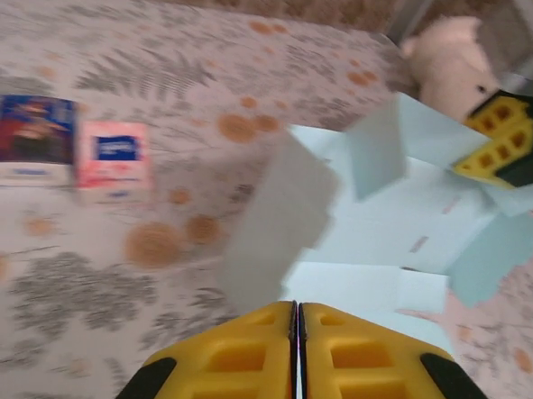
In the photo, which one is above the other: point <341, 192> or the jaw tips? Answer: Point <341, 192>
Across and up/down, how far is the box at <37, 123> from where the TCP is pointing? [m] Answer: 0.199 to the left / 0.001 up
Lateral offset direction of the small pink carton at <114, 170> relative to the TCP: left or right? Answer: left
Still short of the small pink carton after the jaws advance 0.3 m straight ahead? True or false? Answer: False
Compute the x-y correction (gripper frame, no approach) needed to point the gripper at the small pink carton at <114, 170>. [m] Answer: 0.138 to the left / 0.032 down
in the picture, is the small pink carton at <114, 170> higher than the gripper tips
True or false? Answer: True
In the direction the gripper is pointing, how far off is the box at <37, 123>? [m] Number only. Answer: 0.193
